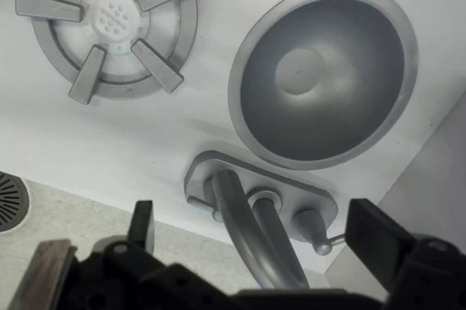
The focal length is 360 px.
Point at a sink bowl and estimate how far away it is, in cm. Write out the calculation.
Position in the image: (323, 76)
Opposite edges: (229, 85), (414, 85)
Size in the image = 414 − 229 = 185 px
Actual size ≈ 16.1 cm
Distance from the camera = focal length × actual size ÷ size in the image = 360 × 16.1 ÷ 185 = 31.3 cm
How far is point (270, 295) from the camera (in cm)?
9.6
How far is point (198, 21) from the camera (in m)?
0.291
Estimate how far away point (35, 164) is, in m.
0.350
